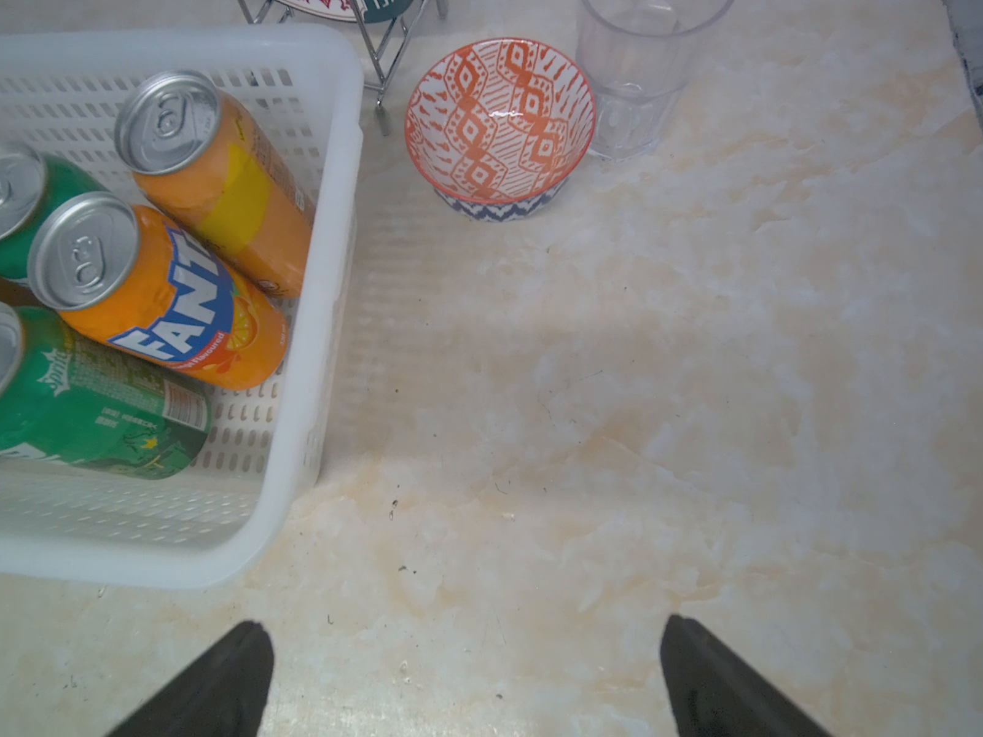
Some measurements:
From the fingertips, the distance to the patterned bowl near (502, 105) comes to 306 millimeters.
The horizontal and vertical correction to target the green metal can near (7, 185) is 216 millimeters left and 80 millimeters up.
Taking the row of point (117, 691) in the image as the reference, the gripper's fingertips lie above it.
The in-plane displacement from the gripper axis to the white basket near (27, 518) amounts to 200 millimeters left and 44 millimeters down.
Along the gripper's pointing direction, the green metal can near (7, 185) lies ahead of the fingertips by 145 millimeters.
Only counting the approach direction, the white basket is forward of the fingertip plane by 77 millimeters.
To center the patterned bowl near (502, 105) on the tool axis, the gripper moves 21 millimeters right and 123 millimeters up.
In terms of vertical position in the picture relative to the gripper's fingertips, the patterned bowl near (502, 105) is further up.
